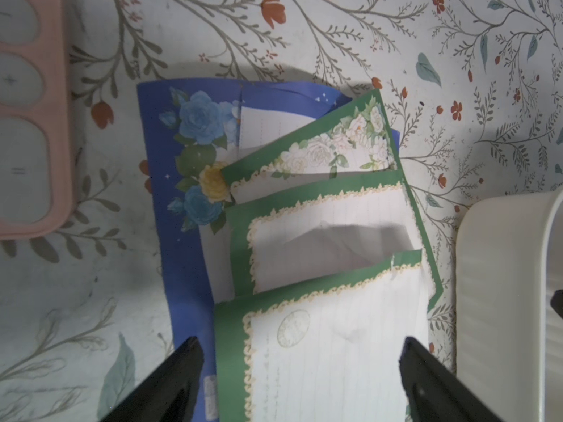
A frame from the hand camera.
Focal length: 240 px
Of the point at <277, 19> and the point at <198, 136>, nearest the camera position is the point at <198, 136>.
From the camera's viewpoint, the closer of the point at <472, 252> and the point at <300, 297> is the point at <300, 297>.
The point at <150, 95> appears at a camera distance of 115 millimeters.
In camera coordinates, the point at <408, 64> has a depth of 178 millimeters.
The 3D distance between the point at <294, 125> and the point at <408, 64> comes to 120 millimeters.
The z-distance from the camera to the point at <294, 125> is 127 millimeters.
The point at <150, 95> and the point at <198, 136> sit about 27 millimeters from each other.
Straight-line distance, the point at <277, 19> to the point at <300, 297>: 144 millimeters.
